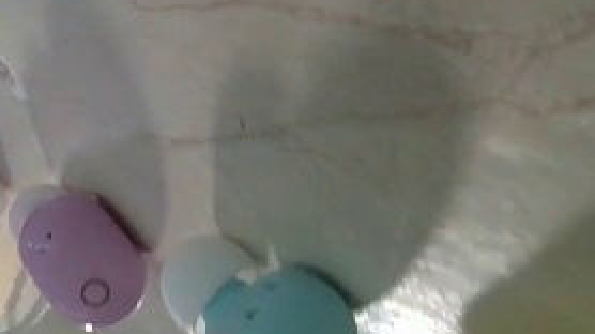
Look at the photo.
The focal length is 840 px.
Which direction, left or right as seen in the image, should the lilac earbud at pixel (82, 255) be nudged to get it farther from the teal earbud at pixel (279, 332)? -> left
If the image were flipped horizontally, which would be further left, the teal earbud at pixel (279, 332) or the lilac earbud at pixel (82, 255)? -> the teal earbud
